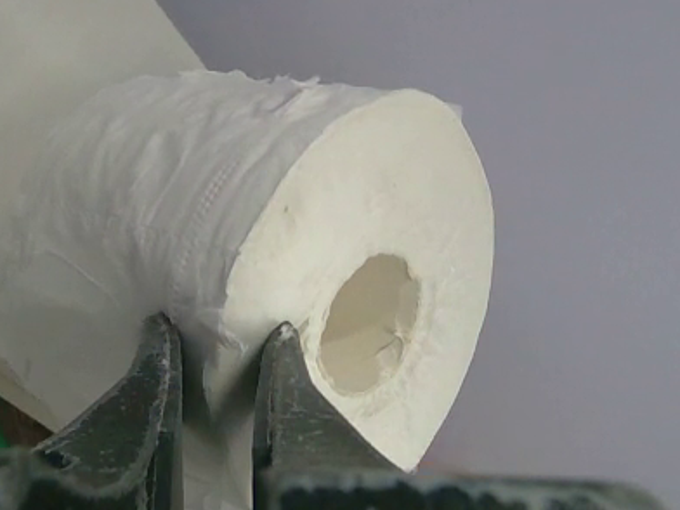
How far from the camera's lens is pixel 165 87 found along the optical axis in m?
0.167

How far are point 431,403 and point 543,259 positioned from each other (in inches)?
12.53

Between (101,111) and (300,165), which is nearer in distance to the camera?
(300,165)

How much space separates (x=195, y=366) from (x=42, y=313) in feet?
0.199

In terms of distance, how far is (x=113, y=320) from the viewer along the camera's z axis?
0.153m

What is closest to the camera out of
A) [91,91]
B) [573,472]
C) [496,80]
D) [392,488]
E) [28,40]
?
[392,488]

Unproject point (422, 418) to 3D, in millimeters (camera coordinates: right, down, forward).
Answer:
(22, 46, 192)

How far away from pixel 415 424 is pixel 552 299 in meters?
0.351

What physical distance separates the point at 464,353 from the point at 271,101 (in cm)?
9.5

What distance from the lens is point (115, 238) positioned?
0.148 metres

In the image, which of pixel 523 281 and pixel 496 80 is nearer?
pixel 496 80

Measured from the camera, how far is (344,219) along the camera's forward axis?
14.7 centimetres

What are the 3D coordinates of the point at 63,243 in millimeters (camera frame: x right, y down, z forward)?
(-69, -3, 162)

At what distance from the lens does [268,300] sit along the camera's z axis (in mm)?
135

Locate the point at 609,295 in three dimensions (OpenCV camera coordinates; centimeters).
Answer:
(18.9, 2.9, 50.1)

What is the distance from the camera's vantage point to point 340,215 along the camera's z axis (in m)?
0.146

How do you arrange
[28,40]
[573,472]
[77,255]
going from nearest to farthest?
[77,255] < [28,40] < [573,472]

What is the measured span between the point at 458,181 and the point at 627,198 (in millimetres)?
299

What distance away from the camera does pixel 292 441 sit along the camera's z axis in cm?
8.4

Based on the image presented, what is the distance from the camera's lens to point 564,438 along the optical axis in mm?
642

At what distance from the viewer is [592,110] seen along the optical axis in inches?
15.69

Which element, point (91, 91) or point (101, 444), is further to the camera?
point (91, 91)

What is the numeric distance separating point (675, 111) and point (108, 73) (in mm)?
301
